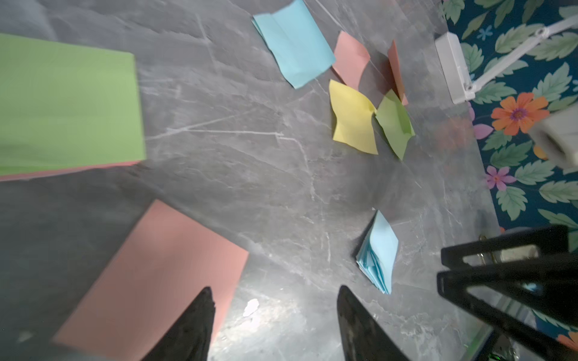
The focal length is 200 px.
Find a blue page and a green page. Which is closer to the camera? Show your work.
Blue page: at (290, 32), depth ~ 21.9 cm
Green page: at (71, 119), depth ~ 11.7 cm
Compare the depths: 11.7 < 21.9
Closer: green page
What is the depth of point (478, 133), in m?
0.53
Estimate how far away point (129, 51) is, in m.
0.14
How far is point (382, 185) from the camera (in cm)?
26.2
